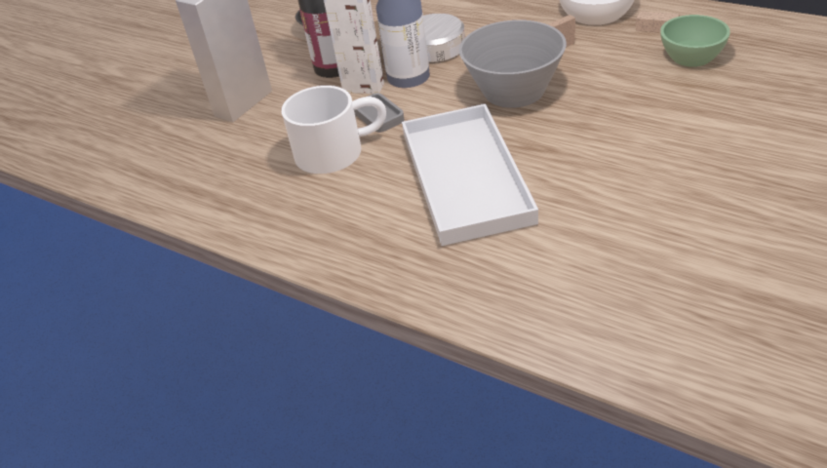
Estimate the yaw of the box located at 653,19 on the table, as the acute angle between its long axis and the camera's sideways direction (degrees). 22
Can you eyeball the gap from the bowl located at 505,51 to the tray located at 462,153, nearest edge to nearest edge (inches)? 0.7
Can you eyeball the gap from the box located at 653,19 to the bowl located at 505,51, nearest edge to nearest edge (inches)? 6.2
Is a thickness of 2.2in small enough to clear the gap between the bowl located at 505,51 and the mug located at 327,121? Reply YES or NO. YES
